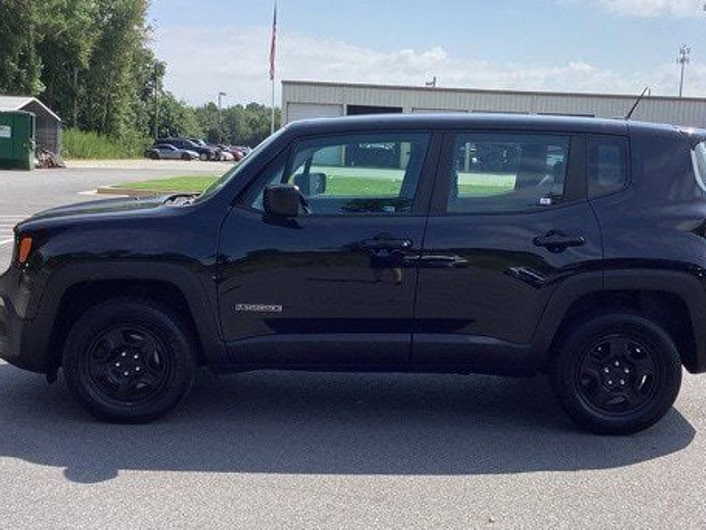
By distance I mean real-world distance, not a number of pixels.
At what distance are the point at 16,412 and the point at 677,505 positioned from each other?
3.79m

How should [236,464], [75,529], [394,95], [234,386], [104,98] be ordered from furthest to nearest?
[104,98] > [394,95] > [234,386] > [236,464] > [75,529]

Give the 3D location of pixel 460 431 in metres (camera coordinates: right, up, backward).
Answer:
(0.64, -0.99, -5.07)

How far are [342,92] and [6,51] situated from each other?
28624 millimetres

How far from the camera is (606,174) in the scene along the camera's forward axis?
4.99 m

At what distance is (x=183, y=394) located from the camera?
503 centimetres

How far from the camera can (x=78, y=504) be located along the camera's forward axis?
3.99m

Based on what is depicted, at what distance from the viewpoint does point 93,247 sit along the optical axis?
16.1 ft

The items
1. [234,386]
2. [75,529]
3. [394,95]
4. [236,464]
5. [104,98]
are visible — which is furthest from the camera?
[104,98]

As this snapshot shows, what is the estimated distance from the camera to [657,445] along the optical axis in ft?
16.0

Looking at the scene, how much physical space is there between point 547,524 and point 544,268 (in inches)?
61.0

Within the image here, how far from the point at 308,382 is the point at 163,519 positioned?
2246mm

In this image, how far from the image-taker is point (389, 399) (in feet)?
18.5

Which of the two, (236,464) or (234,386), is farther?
(234,386)

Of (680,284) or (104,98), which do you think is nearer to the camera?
(680,284)

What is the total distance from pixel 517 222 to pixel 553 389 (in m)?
1.01

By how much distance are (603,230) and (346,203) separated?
1487 mm

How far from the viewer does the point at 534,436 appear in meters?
5.00

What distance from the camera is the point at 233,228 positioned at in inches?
193

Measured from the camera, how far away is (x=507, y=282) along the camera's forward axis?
4.86 m

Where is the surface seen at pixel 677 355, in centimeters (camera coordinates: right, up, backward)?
(188, -52, -491)

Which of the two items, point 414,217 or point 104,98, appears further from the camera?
point 104,98

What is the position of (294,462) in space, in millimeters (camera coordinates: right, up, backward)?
(-307, -1046, -4542)
